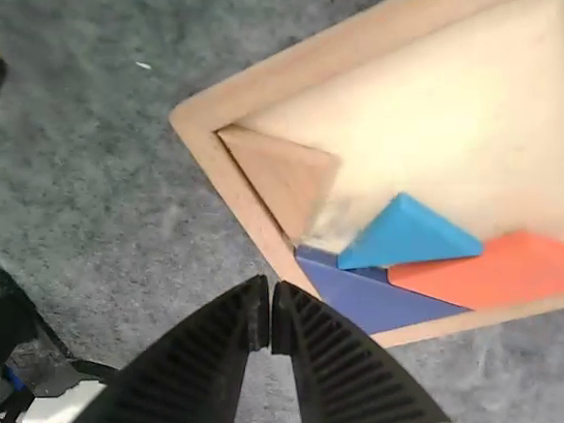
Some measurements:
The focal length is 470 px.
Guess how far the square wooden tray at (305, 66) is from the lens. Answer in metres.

around 0.13 metres

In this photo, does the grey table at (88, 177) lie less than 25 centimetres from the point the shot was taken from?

yes

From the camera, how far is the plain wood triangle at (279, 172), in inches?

around 6 inches

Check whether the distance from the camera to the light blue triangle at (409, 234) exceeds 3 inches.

yes

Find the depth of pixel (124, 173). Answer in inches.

around 6 inches

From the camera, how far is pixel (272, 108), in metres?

around 0.14 metres

